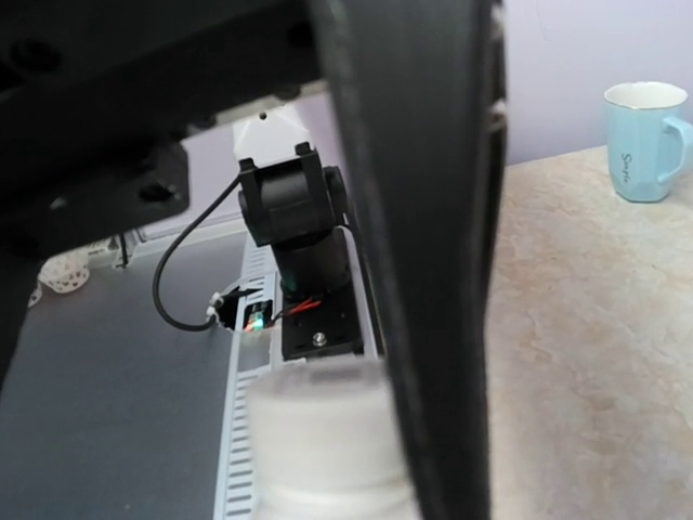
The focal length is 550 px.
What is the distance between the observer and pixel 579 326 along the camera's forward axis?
0.420 metres

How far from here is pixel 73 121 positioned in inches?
3.80

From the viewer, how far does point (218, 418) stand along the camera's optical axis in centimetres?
42.2

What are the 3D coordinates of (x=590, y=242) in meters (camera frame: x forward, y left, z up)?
(0.507, -0.241, 0.018)

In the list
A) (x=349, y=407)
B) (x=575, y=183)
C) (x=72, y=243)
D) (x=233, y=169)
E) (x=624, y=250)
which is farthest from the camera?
(x=233, y=169)

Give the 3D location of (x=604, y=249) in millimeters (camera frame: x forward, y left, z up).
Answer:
(493, -250, 10)

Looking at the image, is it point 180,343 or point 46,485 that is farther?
point 180,343

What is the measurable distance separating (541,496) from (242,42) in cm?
31.8

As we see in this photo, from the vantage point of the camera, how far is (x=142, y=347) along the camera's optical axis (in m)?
0.524

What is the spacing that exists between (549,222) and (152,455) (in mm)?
436

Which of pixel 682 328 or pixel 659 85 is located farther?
pixel 659 85

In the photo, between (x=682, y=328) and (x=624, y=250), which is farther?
(x=624, y=250)

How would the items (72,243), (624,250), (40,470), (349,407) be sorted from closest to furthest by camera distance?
(349,407)
(72,243)
(40,470)
(624,250)

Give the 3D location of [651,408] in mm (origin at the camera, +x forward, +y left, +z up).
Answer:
(339, -211, -101)

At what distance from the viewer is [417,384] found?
49 millimetres

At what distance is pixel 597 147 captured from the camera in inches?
26.39

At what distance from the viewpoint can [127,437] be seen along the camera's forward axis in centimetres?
42.4

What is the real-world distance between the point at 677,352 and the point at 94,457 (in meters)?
0.461

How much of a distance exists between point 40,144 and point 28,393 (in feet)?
1.619

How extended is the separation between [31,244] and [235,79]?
70 mm

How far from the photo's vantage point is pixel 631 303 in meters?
0.426

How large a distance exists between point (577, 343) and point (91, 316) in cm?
50.2

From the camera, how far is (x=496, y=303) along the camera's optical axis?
0.467 m
